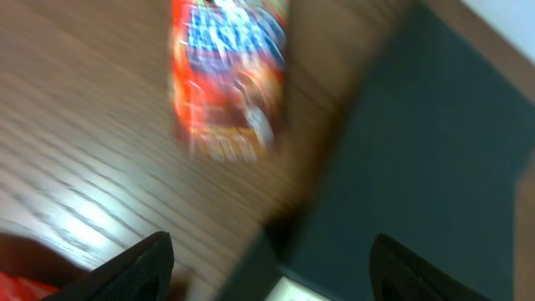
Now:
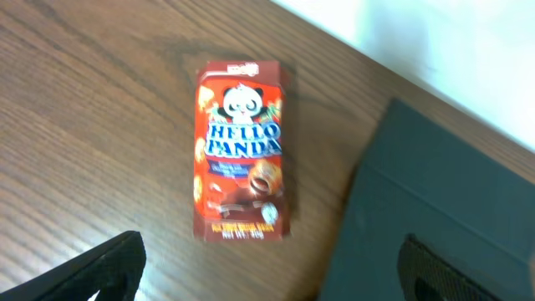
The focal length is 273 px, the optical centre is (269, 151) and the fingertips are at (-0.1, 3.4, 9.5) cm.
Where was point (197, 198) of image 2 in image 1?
[172, 96]
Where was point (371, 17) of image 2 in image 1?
out of view
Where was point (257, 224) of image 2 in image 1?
[239, 129]
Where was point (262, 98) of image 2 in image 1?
out of view
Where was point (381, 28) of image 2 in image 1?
out of view
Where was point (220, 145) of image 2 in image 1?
[200, 33]
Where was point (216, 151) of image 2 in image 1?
[195, 40]
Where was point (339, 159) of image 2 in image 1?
[341, 64]
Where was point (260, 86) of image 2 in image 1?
out of view
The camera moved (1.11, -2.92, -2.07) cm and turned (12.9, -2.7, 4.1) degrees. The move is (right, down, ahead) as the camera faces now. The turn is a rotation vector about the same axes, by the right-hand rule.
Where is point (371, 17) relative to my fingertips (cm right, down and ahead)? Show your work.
Same point in image 1: out of view, so can't triangulate
Depth ≈ 25.9 cm
Right of the camera ≈ 9.8 cm
Down from the camera ≈ -12.8 cm
From the fingertips = (right, down, depth) − fingertips = (9.8, -12.8, 25.9) − (-0.1, 3.4, 9.5) = (9.9, -16.2, 16.4) cm
Between the fingers? no
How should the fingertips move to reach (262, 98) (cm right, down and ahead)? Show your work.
Same point in image 1: out of view, so can't triangulate
Depth ≈ 21.7 cm
Right of the camera = (x − centre x) × depth / focal length = (262 − 269) × 21.7 / 273 = -0.6 cm
Down from the camera = (y − centre y) × depth / focal length = (98 − 151) × 21.7 / 273 = -4.2 cm
From the fingertips = (right, down, depth) − fingertips = (-0.6, -4.2, 21.7) − (-0.1, 3.4, 9.5) = (-0.5, -7.6, 12.2) cm
Between the fingers? no
